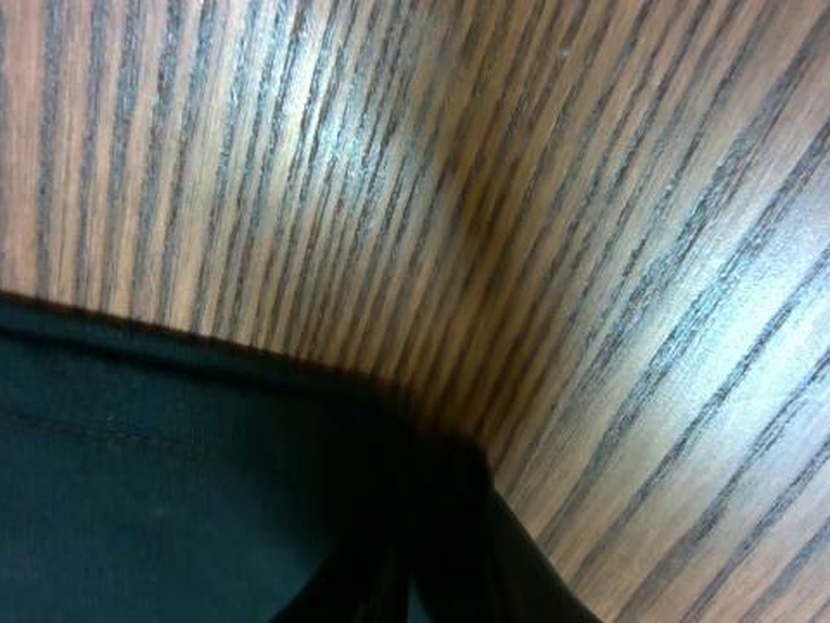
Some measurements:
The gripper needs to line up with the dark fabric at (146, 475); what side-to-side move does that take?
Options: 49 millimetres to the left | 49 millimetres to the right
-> 49 millimetres to the left
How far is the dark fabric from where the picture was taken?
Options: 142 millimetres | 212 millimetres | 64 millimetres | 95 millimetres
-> 95 millimetres
